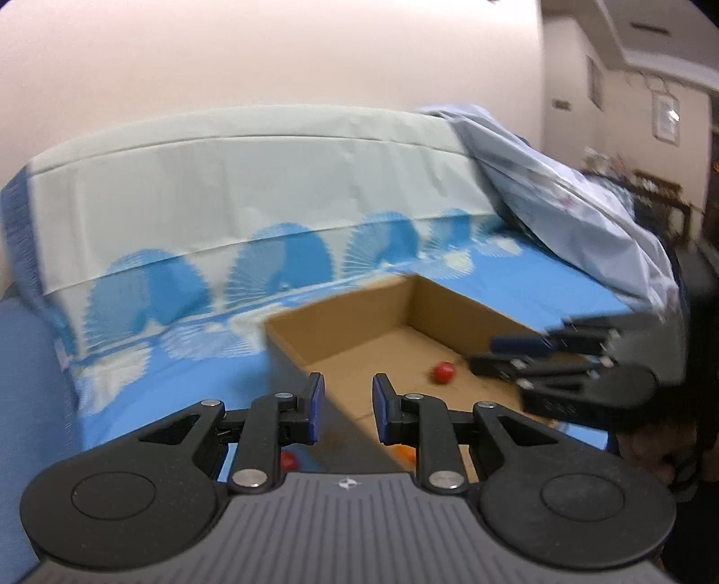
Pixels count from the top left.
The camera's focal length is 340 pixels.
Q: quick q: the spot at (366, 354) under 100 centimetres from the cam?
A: Yes
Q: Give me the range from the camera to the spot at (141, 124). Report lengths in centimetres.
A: 48.4 centimetres
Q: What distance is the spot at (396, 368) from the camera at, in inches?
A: 19.6 inches
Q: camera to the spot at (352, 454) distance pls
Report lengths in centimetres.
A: 27.8 centimetres
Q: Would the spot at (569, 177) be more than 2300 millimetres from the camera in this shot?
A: No
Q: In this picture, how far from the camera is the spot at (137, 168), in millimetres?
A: 493 millimetres
